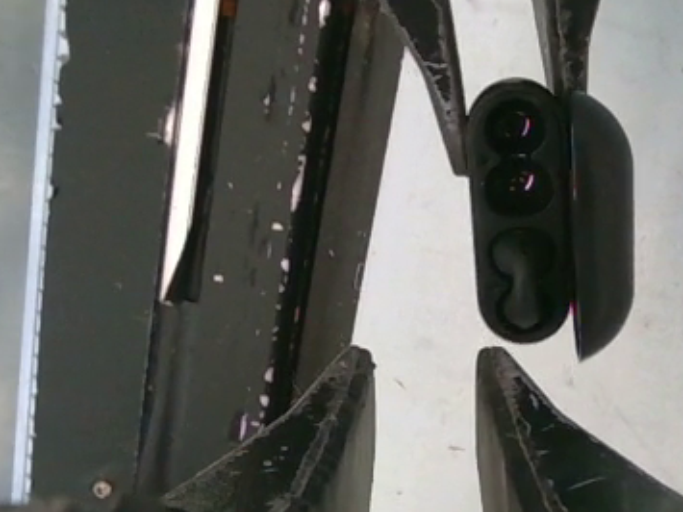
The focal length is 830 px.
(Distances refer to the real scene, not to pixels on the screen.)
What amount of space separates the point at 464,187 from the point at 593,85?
67mm

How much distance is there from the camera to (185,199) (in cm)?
38.2

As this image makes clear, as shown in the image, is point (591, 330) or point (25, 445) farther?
point (25, 445)

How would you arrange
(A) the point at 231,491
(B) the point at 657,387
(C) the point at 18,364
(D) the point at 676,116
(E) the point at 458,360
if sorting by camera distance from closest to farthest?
1. (A) the point at 231,491
2. (D) the point at 676,116
3. (B) the point at 657,387
4. (E) the point at 458,360
5. (C) the point at 18,364

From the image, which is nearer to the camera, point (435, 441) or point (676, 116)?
point (676, 116)

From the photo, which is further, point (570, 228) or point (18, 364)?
point (18, 364)

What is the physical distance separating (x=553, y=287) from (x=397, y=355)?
17.8 cm

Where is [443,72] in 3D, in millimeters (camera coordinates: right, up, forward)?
(24, 42, 190)

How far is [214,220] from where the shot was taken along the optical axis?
382 mm

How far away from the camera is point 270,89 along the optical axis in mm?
361

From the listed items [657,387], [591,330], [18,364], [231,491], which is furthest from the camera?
[18,364]

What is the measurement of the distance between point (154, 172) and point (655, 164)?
217 millimetres

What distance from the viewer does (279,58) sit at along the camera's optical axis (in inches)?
14.07

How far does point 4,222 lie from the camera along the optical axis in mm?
412

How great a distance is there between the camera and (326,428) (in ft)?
0.339

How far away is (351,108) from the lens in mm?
358

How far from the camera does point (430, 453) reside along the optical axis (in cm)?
37.8

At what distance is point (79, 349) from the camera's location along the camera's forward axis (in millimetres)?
414

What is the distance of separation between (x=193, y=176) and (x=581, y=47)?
0.228 m

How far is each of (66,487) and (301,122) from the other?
22.6cm

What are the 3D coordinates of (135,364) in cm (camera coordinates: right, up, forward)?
(-9.7, -5.2, 40.7)

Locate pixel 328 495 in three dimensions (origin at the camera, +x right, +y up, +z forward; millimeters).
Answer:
(-1, -27, 93)

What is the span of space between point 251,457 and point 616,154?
0.118 metres
